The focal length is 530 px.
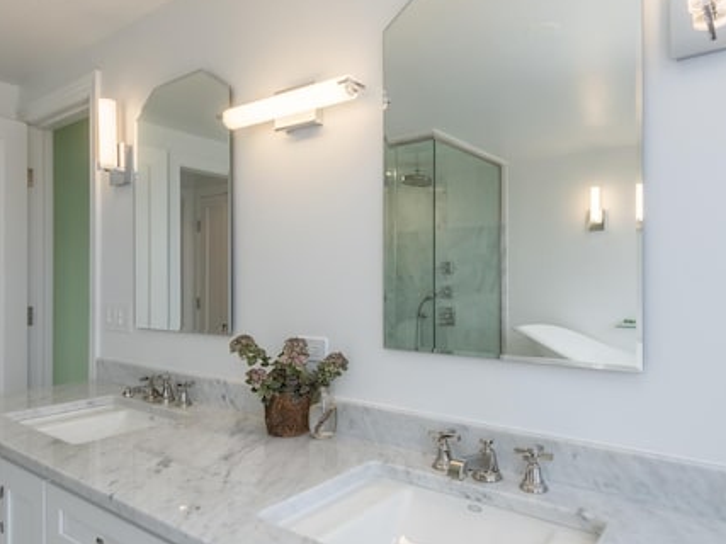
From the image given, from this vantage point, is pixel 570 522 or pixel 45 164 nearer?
pixel 570 522

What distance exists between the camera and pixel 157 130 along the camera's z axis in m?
2.12

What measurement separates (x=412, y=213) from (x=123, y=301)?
1.45 meters

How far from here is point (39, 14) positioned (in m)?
2.17

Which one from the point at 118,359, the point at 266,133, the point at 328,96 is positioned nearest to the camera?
the point at 328,96

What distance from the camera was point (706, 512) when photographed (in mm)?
912

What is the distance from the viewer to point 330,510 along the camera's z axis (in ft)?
3.53

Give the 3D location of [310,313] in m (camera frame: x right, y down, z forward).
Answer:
(-0.15, 0.13, 1.60)

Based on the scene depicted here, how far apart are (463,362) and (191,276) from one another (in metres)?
1.14

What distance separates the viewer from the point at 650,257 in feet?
3.29

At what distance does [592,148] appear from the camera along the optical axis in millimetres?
1069

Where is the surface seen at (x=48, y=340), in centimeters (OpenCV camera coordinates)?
(-171, 38, 301)

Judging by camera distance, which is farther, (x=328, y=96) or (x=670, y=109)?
(x=328, y=96)

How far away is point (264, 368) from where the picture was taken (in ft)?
5.07

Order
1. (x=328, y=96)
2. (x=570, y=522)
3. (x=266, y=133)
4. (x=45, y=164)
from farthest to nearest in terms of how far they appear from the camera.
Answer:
(x=45, y=164)
(x=266, y=133)
(x=328, y=96)
(x=570, y=522)

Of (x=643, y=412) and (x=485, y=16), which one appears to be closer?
(x=643, y=412)

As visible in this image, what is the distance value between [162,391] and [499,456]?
126cm

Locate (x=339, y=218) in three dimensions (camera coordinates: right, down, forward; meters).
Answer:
(-0.06, -0.15, 1.53)

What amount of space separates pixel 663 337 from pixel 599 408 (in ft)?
0.63

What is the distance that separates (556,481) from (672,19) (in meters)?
0.93

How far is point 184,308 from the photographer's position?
199 centimetres

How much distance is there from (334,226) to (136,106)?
119 cm

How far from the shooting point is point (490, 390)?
121 centimetres
